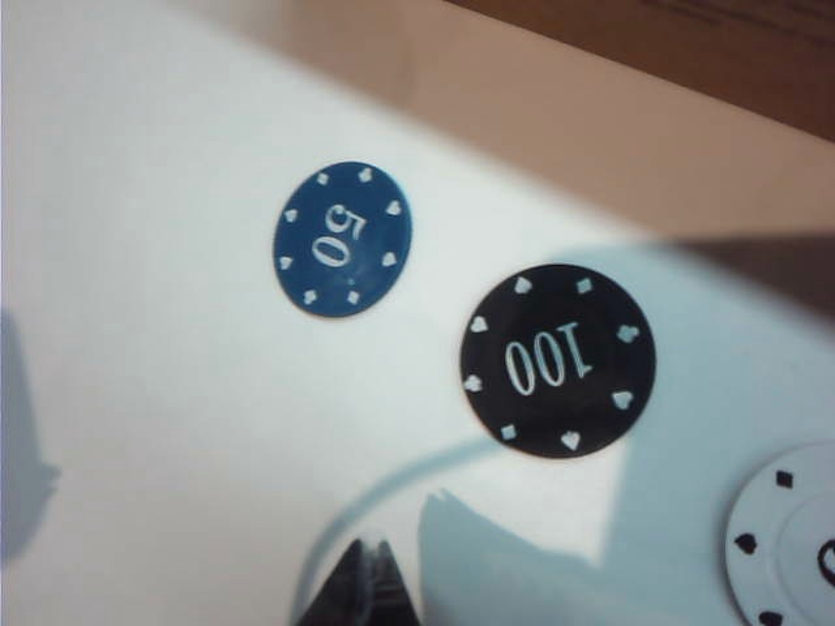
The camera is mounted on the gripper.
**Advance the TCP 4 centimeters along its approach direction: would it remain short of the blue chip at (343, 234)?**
Yes.

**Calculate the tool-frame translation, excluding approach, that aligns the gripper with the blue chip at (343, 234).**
1.2 centimeters to the left; 2.2 centimeters up.

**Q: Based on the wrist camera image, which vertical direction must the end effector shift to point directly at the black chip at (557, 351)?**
Up.

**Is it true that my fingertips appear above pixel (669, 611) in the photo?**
Yes.

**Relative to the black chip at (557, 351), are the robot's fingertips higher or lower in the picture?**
Lower.

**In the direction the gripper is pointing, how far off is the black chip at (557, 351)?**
Approximately 3.5 centimeters.

